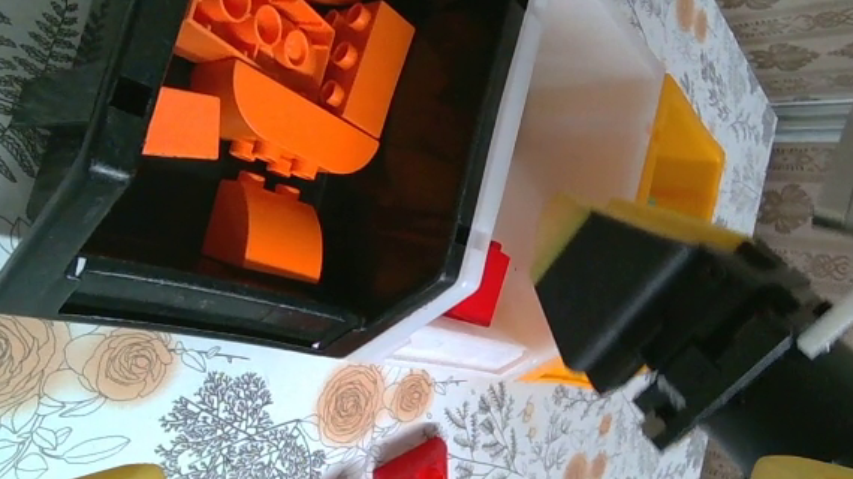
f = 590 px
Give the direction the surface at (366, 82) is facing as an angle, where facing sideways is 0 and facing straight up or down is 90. around 89 deg
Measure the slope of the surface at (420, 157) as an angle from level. around 87 deg
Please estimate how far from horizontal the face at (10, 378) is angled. around 0 deg
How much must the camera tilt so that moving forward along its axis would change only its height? around 46 deg
